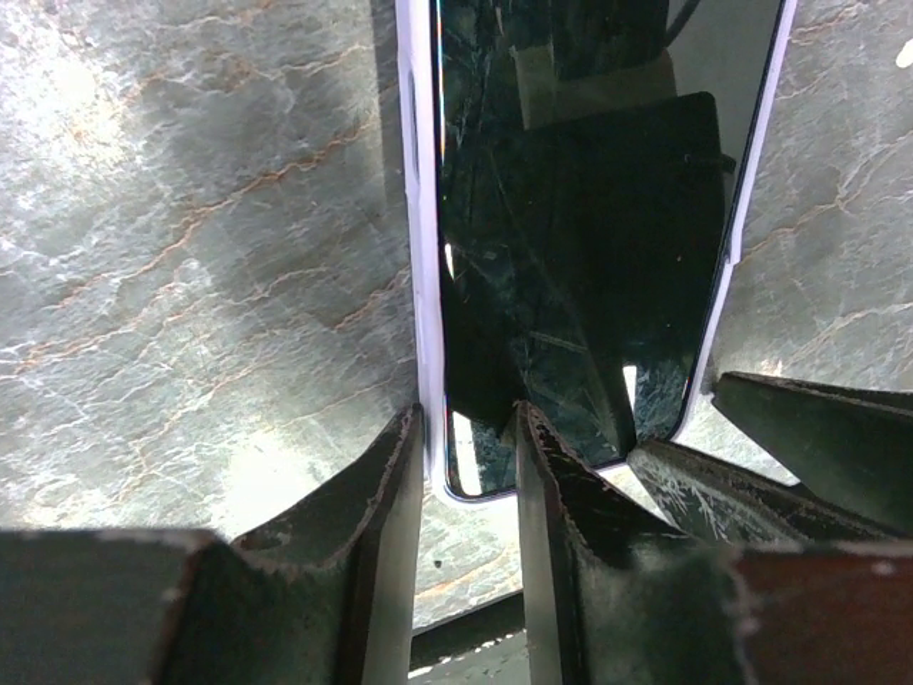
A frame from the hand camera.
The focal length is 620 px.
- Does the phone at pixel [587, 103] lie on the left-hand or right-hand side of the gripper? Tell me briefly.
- Confirmed: right.
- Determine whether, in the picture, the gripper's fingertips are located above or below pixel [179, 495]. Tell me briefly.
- In the picture, the gripper's fingertips are above pixel [179, 495].
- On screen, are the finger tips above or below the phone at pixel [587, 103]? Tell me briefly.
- The finger tips appear below the phone at pixel [587, 103] in the camera image.
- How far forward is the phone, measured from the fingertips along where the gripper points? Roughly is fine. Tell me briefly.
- Approx. 1 in.
